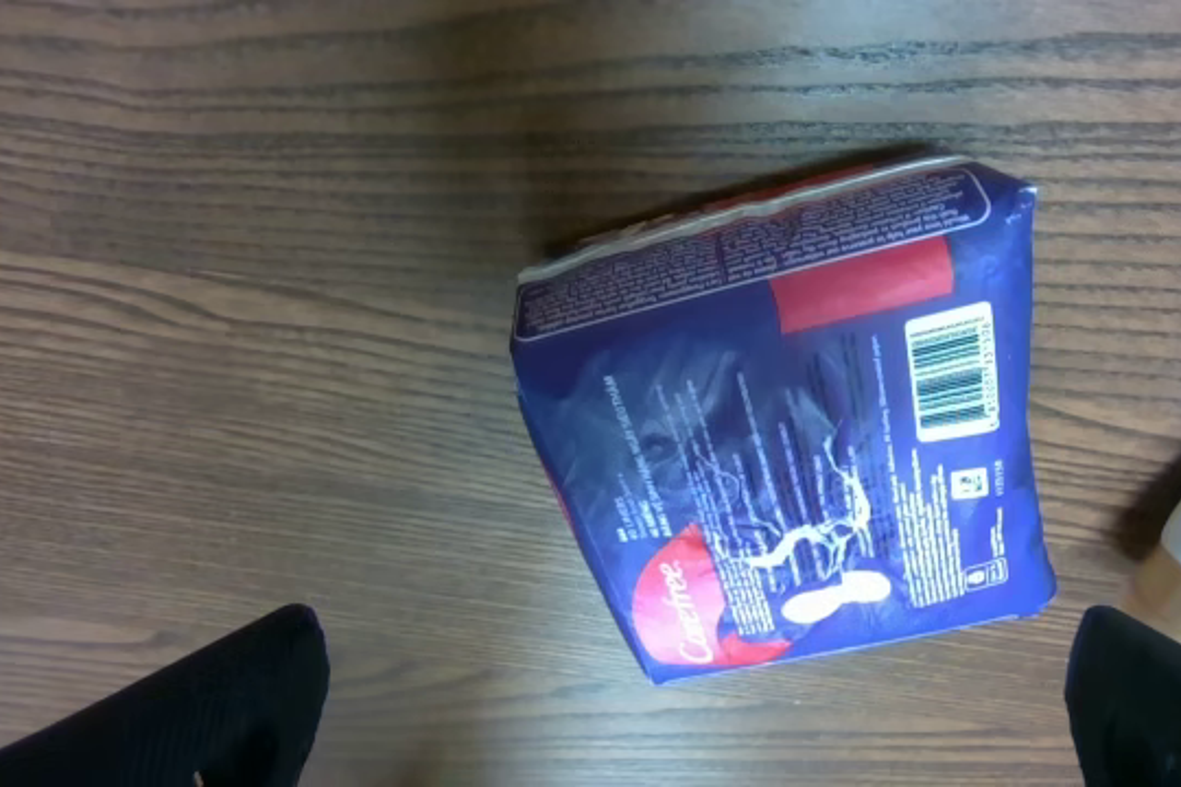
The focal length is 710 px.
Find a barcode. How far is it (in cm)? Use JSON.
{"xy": [950, 337], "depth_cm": 15.4}
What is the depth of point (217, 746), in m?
0.071
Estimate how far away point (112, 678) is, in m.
0.305
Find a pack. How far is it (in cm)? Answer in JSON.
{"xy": [770, 346], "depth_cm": 15.4}
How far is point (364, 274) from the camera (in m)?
0.210
